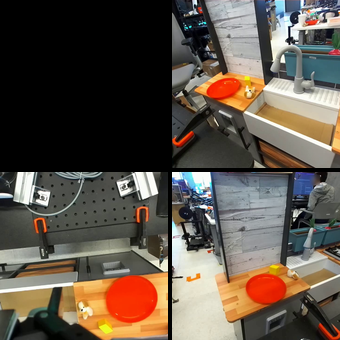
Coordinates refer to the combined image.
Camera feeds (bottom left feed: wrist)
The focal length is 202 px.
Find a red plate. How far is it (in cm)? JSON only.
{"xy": [131, 299], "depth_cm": 72.0}
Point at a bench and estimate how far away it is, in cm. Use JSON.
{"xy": [165, 282], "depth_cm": 71.3}
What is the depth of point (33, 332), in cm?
11.1
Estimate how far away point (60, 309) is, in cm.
13.3
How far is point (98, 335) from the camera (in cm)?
77.2
